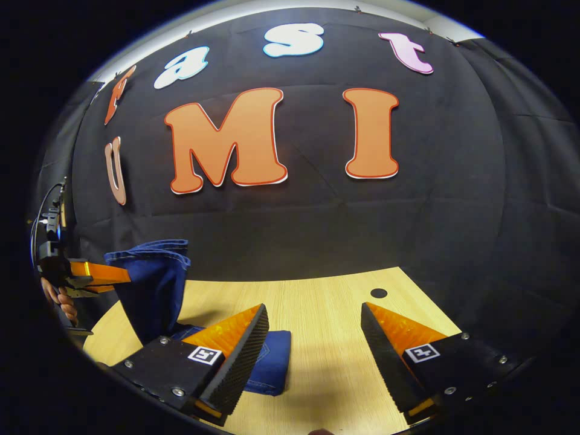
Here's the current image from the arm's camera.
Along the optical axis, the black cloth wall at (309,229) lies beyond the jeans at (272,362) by 28.7 cm.
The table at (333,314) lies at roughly 47.0 cm from the camera.
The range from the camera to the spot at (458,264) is 54.3 cm.
